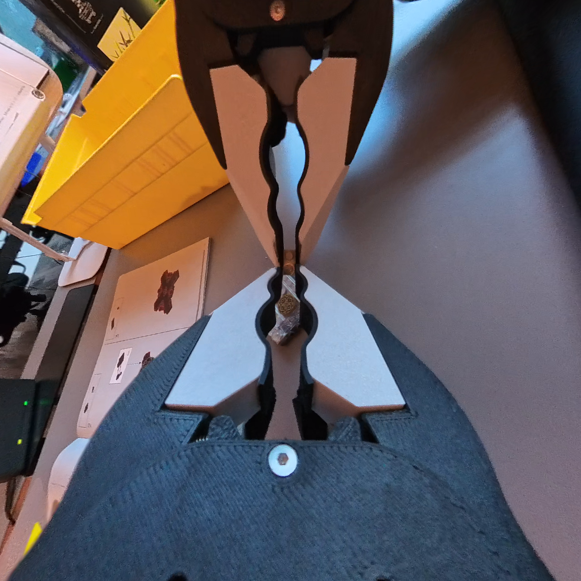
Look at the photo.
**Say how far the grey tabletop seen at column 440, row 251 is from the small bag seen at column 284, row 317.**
10.6cm.

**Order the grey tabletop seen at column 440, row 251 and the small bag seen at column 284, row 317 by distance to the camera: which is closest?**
The grey tabletop.

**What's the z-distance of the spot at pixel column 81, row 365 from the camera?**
31.7cm.

